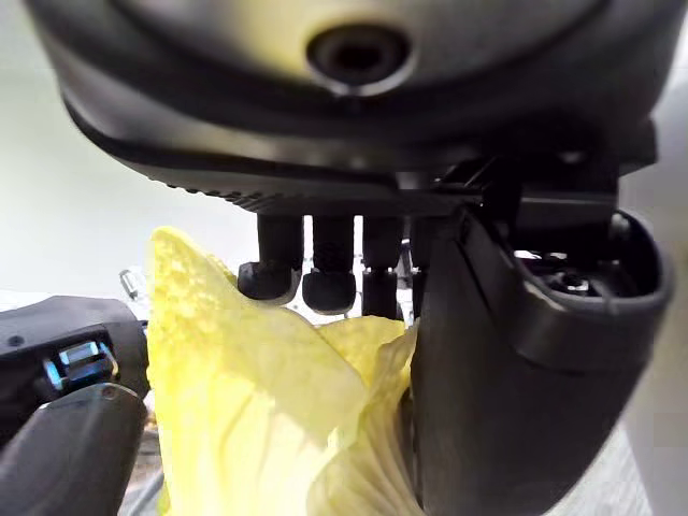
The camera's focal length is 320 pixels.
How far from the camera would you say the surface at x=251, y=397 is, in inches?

approximately 4.4 in

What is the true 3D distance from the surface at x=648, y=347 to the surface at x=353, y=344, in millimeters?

approximately 83 mm

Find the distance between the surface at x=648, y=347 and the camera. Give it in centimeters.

approximately 4.3 cm

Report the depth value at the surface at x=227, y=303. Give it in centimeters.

approximately 11.9 cm

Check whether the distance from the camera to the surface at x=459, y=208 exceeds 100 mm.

no

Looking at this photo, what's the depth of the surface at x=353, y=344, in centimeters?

approximately 11.4 cm

